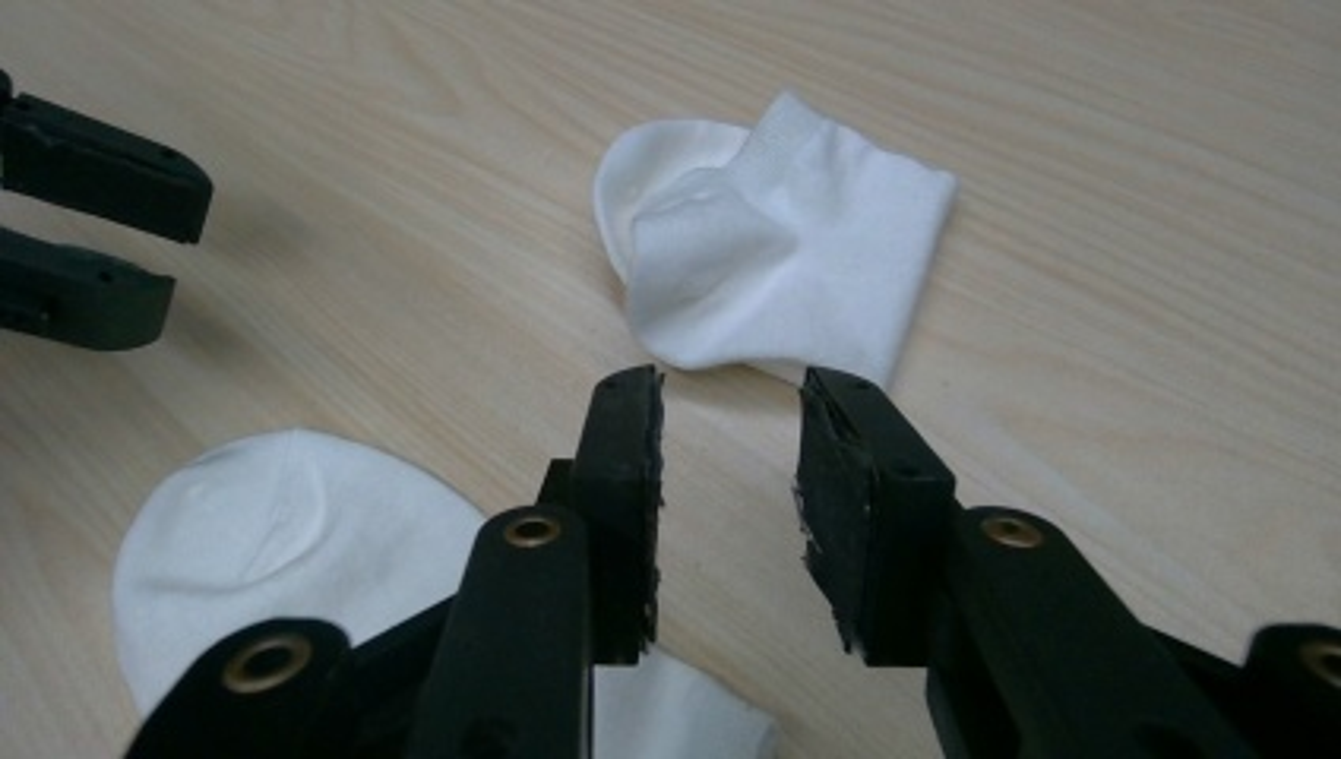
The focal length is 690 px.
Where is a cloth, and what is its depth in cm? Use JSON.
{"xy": [770, 226], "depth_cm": 18.8}
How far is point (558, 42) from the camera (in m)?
0.258
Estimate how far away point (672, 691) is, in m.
0.152
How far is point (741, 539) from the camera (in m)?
0.167
